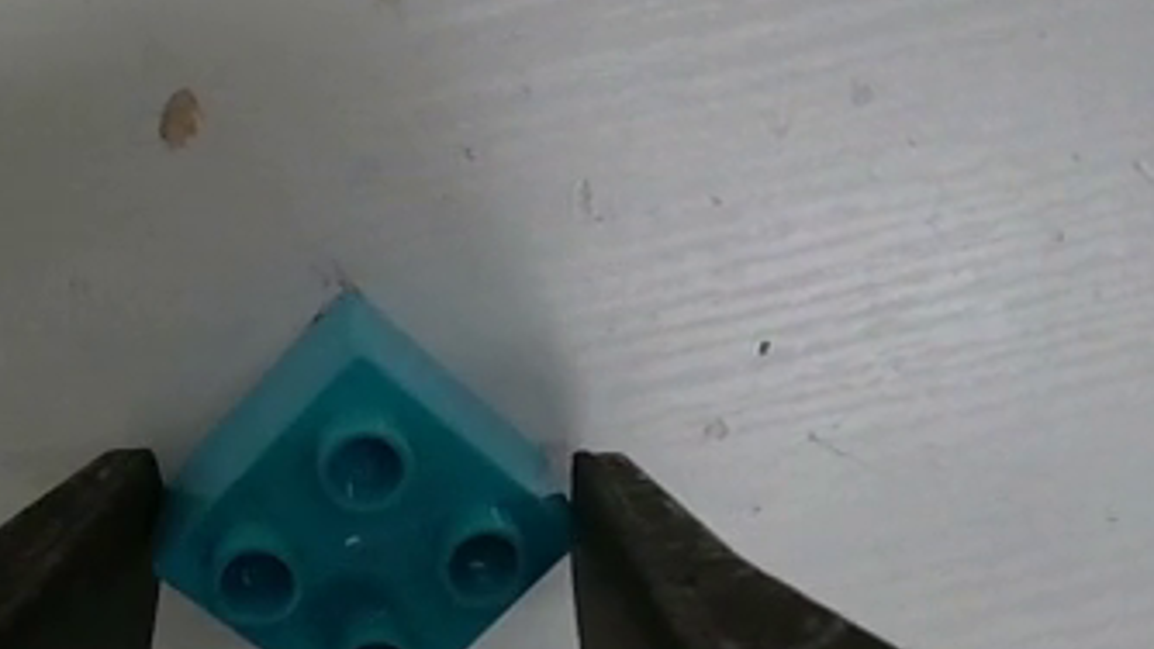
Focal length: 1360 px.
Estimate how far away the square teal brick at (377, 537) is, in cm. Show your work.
Actual size: about 3.5 cm
Edges: (232, 411), (485, 631)
Size in pixels = sqrt((485 - 232)^2 + (631 - 411)^2) = 335 px
Distance = focal length * actual size / size in pixels = 1360 * 3.5 / 335 = 14.2 cm
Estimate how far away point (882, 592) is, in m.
0.165
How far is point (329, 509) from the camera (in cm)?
13.2
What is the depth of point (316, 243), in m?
0.144
